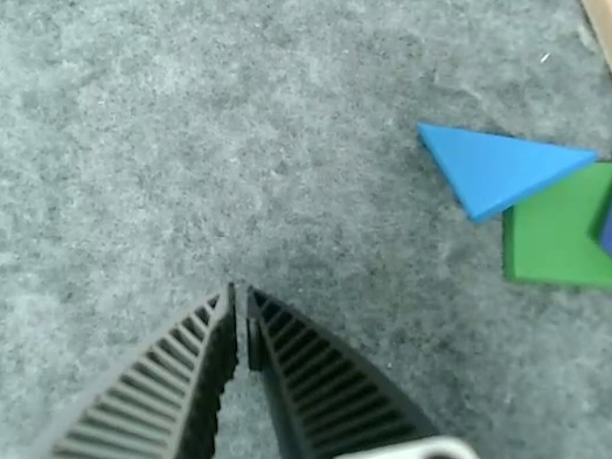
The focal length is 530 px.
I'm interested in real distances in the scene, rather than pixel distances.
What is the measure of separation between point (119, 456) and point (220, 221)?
7.6 cm

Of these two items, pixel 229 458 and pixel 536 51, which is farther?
pixel 536 51

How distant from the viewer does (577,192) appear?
144mm

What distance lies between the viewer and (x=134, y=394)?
0.090m

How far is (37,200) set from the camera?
14.5cm

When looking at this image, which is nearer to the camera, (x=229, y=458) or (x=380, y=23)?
(x=229, y=458)

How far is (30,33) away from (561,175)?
0.153m

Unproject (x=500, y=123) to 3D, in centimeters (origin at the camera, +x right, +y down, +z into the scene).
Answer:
(5.6, -3.1, 15.6)

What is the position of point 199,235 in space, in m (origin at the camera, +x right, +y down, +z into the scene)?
(-0.029, 0.002, 0.145)

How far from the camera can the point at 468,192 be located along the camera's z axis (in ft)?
0.456

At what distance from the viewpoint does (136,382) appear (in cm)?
9.4

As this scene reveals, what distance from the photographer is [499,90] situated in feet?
0.518

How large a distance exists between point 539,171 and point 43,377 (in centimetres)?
13.6

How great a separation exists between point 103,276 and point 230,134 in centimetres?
5.3

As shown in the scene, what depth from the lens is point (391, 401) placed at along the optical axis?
0.294ft

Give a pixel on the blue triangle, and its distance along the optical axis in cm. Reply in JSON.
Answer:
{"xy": [500, 168], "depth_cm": 13.8}

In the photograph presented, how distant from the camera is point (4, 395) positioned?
134 millimetres
